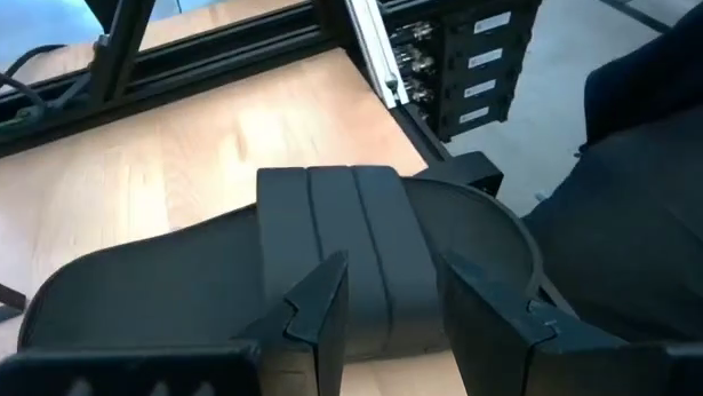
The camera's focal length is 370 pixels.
depth check: the slide seen at (358,223) vs point (199,49), which is farther

point (199,49)

Find the depth of point (425,184). Report lengths in cm.

20.2 centimeters

How far away does point (93,173) sit from the point where this was shot, in cm?

28.4 centimeters

